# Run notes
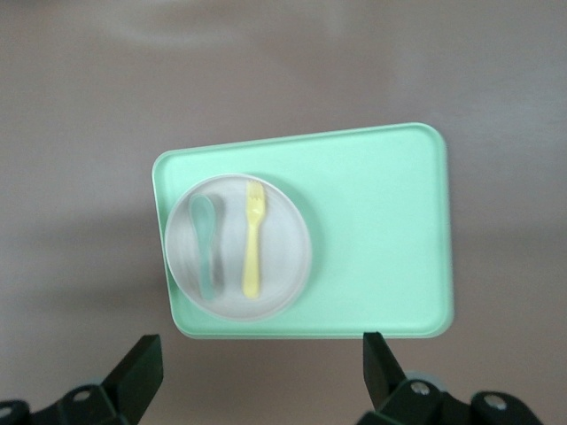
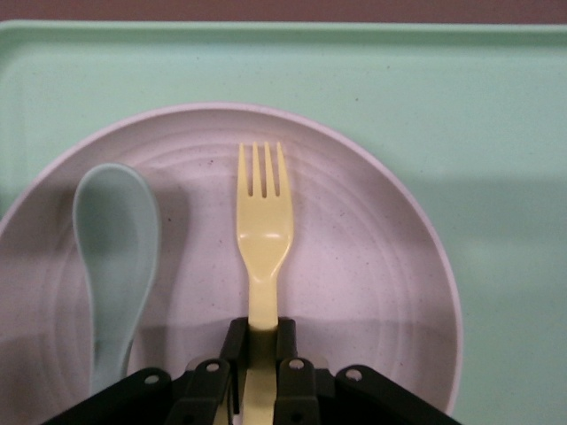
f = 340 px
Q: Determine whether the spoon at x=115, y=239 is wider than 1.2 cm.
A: Yes.
